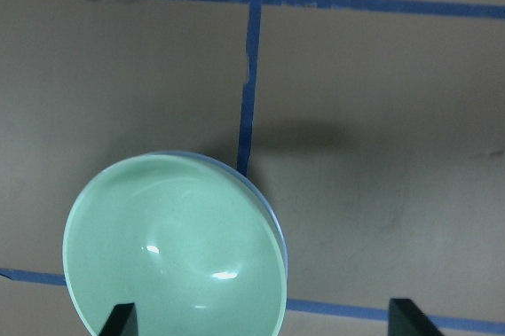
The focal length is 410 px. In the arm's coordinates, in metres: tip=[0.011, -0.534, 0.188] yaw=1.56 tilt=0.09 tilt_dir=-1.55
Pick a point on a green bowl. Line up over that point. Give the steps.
Green bowl: pixel (172, 277)
Going straight down, the gripper lands at: (262, 209)
Error right in the picture ≈ -0.071 m
Error up in the picture ≈ -0.052 m
Picture right, in the arm's axes = (cos(yaw), sin(yaw)) = (cos(1.56), sin(1.56)) = (0.011, 1.000)
Picture up, in the arm's axes = (-sin(yaw), cos(yaw)) = (-1.000, 0.011)
Move = error right × picture right + error up × picture up = -0.071 × (0.011, 1.000) + (-0.052) × (-1.000, 0.011) = (0.051, -0.072) m
Goal = tip + move = (0.011, -0.534) + (0.051, -0.072) = (0.062, -0.606) m
Length of the move = √(0.051² + (-0.072)²) = 0.088 m
Lined up before the move (within 0.02 m)? 0.088 ≥ 0.02, so no
